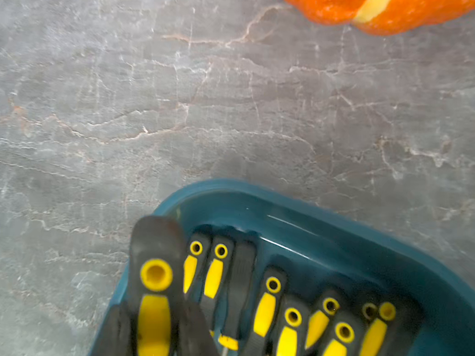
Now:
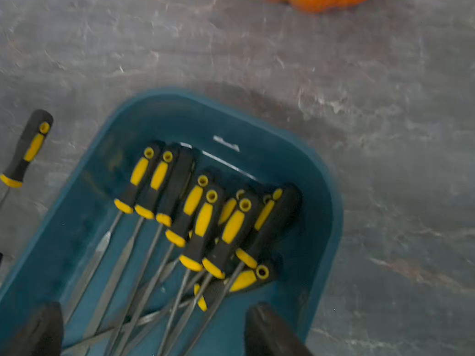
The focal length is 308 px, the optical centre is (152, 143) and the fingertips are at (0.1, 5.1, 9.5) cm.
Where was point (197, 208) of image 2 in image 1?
[273, 328]
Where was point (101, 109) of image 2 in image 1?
[127, 183]
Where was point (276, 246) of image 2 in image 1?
out of view
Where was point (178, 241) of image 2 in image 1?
out of view
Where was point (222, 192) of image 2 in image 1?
[306, 309]
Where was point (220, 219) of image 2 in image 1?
[306, 343]
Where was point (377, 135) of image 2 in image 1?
out of view
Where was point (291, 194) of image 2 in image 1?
[409, 313]
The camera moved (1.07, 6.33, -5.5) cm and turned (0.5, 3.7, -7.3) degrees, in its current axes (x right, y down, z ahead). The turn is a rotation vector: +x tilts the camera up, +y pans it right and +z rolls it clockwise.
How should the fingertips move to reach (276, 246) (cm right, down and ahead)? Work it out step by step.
Same point in image 1: out of view, so can't triangulate
Depth by eye ≈ 22.9 cm
Right of the camera ≈ 9.3 cm
Down from the camera ≈ 7.2 cm
From the fingertips = (right, down, depth) - fingertips = (9.3, 7.2, 22.9) - (0.1, 5.1, 9.5) = (9.2, 2.1, 13.4) cm
Is that point where the fingertips would close? no
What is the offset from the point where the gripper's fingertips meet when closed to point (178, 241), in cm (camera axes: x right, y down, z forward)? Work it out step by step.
Same point in image 1: out of view, so can't triangulate
Depth by eye ≈ 23.6 cm
Right of the camera ≈ 2.0 cm
Down from the camera ≈ 7.0 cm
From the fingertips = (right, down, depth) - fingertips = (2.0, 7.0, 23.6) - (0.1, 5.1, 9.5) = (1.9, 1.9, 14.1) cm
Is that point where the fingertips would close? no
